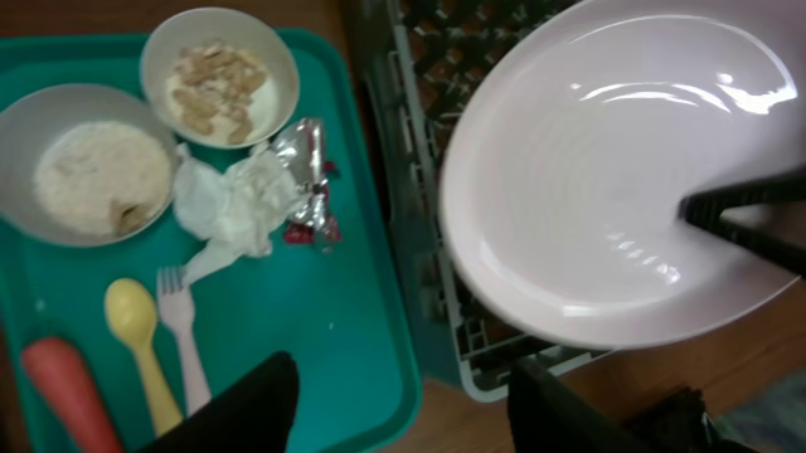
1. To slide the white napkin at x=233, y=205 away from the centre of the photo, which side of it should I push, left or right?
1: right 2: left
1
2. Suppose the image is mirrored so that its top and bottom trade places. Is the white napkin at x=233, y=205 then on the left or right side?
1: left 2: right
1
